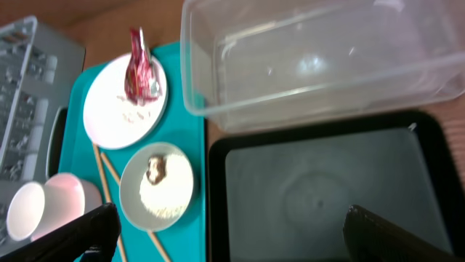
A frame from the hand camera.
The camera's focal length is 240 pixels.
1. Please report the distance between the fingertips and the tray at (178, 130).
315 millimetres
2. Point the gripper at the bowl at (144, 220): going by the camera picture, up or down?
down
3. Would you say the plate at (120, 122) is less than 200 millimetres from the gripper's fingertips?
no
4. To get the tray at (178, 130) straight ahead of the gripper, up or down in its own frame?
down
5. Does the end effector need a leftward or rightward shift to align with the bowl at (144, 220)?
left
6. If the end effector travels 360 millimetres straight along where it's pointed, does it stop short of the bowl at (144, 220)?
no
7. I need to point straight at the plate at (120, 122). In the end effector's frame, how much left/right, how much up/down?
left 206 millimetres, down 97 millimetres
